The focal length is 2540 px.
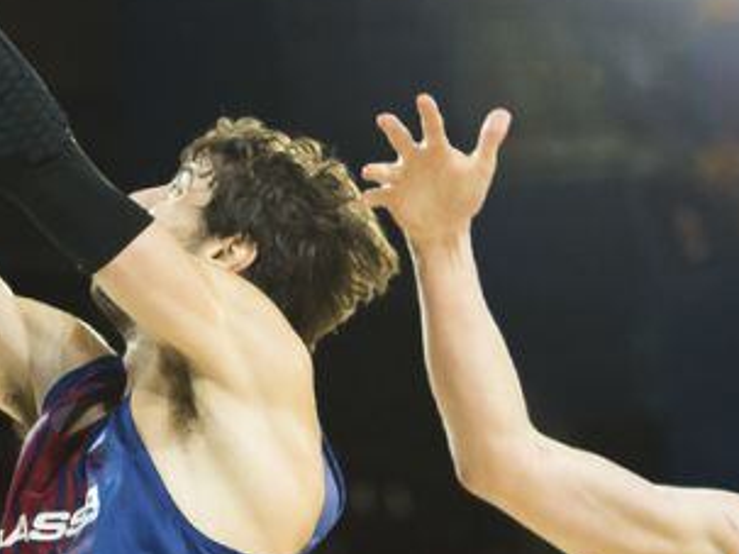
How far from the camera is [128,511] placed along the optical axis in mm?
3411

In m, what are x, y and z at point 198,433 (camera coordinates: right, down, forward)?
(-0.23, 0.21, 3.45)

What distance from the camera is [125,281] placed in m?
3.29

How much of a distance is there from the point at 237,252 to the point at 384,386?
13.7 metres

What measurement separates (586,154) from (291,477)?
44.7 ft

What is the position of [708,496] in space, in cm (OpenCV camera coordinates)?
(54, 35, 402)

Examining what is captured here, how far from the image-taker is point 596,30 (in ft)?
56.4

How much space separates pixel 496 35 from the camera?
17249 mm

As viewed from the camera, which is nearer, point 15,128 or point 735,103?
point 15,128

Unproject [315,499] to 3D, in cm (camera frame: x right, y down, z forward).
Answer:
(-7, 30, 345)

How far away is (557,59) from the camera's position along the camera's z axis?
56.1 ft

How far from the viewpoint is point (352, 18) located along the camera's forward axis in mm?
17511

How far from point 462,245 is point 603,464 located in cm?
42

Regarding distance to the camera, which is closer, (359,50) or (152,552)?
(152,552)

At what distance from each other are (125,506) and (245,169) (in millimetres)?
570

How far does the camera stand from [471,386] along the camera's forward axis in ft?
12.5

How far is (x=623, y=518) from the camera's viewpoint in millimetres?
3882

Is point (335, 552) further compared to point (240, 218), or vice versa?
point (335, 552)

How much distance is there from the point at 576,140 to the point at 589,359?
4.90ft

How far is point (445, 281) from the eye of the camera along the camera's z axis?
3776 mm

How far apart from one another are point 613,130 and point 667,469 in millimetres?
2355
